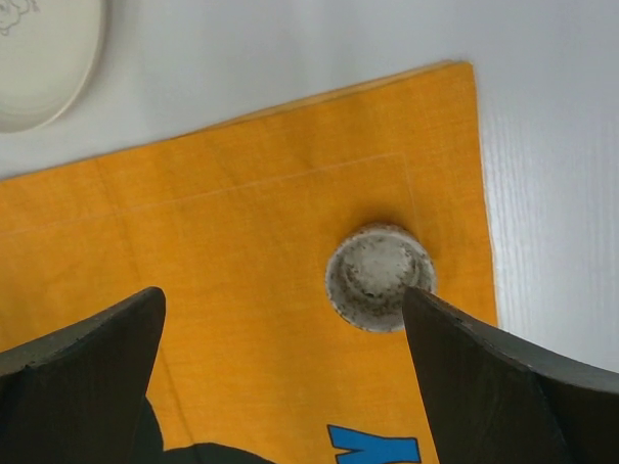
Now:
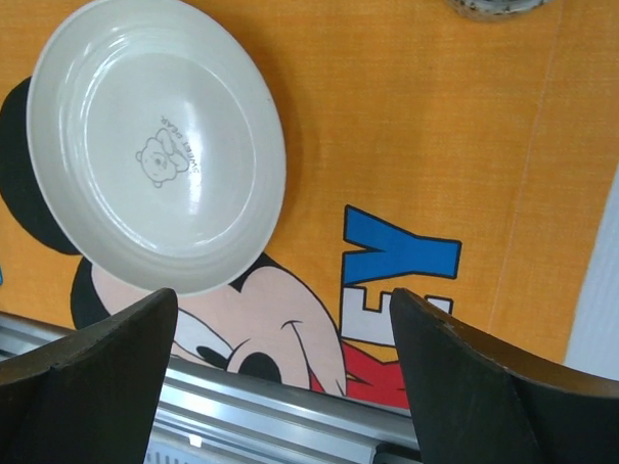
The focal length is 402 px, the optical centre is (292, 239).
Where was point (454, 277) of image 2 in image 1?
[420, 462]
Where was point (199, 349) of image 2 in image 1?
out of view
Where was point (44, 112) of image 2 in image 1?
hidden
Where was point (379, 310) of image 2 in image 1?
out of view
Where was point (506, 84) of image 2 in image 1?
hidden
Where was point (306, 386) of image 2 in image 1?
out of view
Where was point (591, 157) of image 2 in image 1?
hidden
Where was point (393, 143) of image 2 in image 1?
[347, 383]
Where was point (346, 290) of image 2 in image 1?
out of view
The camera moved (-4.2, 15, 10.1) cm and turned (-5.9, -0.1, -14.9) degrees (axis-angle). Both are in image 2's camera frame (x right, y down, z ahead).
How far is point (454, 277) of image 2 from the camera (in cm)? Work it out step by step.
In image 1: (420, 462)
Lens distortion: small
Without the rotation = (420, 462) rotated by (5.9, 0.1, 14.9) degrees = (361, 435)
Disparity in y = 435 - 277 = 158 px
Pixels from centre = 435 - 239 = 196 px
Depth = (focal length * move down - pixels from centre * move ahead) / disparity = (402 * 15 - 196 * 10.1) / 158 = (6030 - 1979.6) / 158 = 4050.4 / 158 = 25.6 cm
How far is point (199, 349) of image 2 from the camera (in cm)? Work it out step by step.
In image 1: out of view, so can't triangulate
Estimated depth: about 33.7 cm
